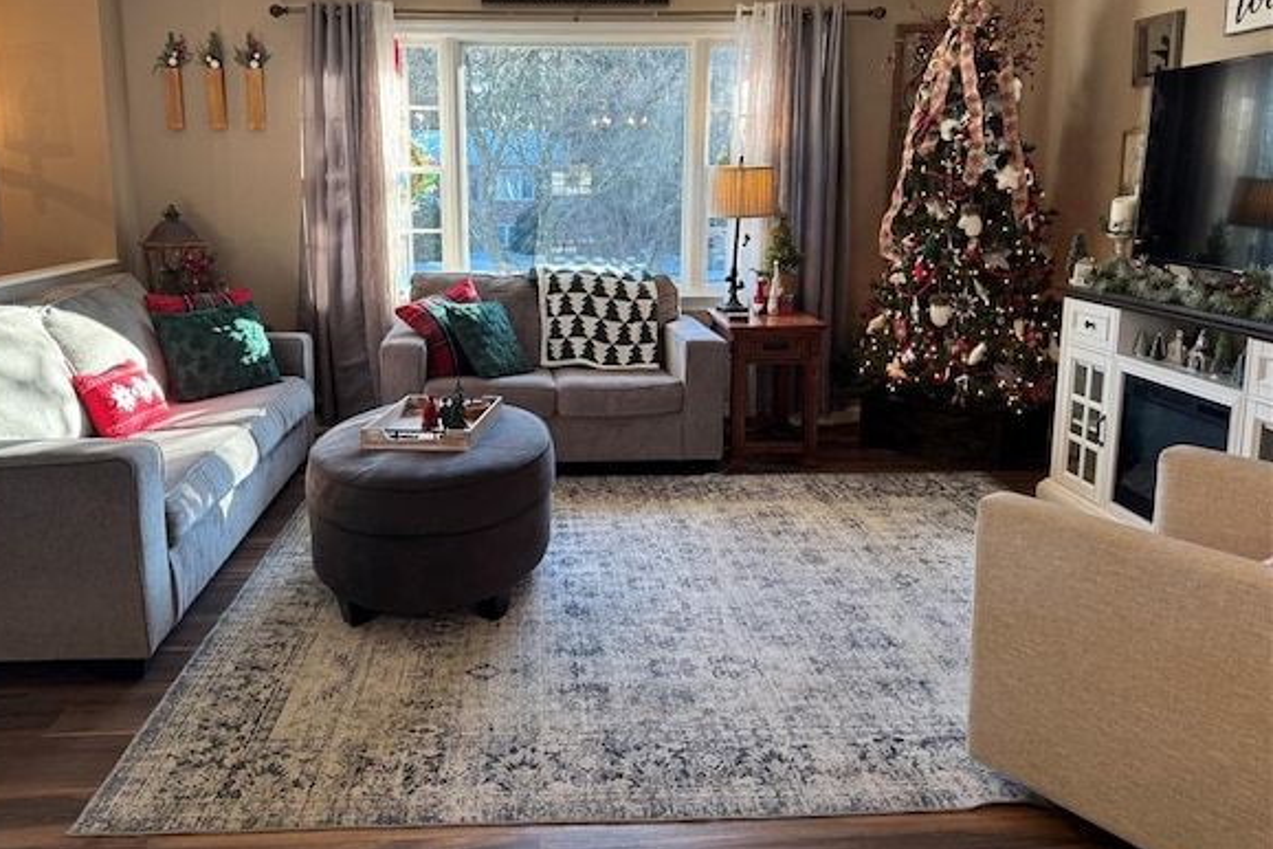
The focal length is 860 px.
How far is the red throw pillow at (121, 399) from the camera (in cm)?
308.8
